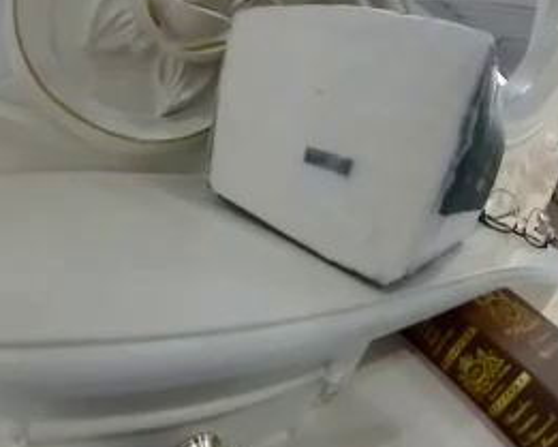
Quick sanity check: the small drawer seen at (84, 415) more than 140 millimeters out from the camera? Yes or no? no
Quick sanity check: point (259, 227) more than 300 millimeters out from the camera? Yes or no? no
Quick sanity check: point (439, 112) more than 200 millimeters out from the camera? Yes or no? no
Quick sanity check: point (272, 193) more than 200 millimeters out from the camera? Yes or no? no
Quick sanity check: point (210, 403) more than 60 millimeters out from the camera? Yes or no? yes
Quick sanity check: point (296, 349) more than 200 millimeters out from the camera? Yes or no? no
